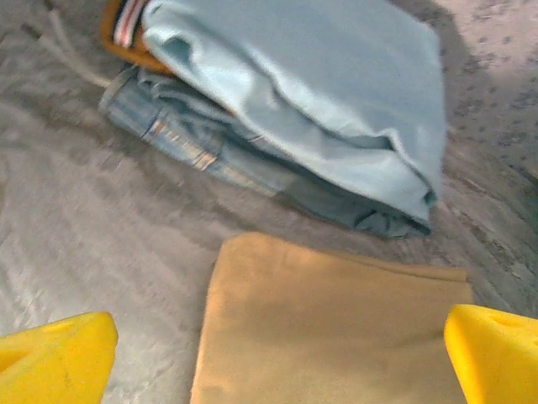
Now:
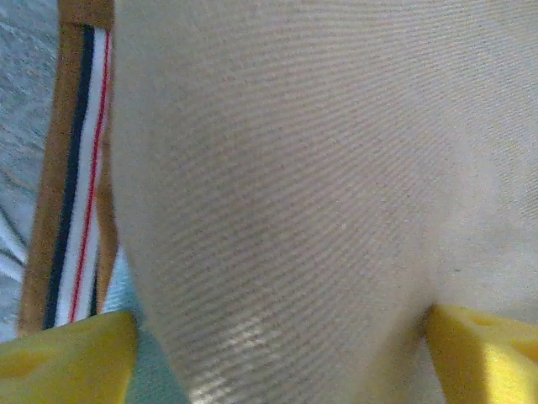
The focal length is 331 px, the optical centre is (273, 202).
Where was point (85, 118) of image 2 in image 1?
out of view
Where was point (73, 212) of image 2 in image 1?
out of view
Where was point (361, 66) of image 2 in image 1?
out of view
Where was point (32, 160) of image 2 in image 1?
[87, 18]
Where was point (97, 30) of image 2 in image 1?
out of view
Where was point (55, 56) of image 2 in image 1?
out of view
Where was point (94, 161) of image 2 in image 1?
out of view
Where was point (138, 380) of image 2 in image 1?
out of view
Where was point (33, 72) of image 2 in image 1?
out of view
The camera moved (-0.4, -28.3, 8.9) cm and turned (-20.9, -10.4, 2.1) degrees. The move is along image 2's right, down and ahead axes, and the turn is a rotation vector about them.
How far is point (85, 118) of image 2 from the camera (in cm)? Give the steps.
In image 1: out of view, so can't triangulate
Depth by eye: about 13.7 cm
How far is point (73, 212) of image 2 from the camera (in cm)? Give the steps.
In image 1: out of view, so can't triangulate
Depth by eye: about 13.1 cm
